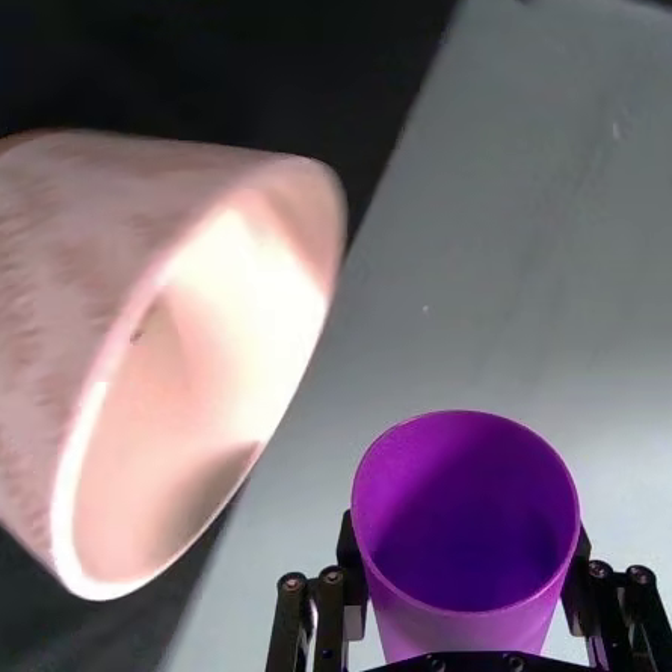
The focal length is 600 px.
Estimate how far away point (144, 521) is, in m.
0.19
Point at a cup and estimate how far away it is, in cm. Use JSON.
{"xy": [465, 502], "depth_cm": 16.6}
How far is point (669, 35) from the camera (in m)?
0.81
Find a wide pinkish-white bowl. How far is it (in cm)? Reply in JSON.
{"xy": [136, 286], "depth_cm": 12.0}
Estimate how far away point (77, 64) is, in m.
0.18
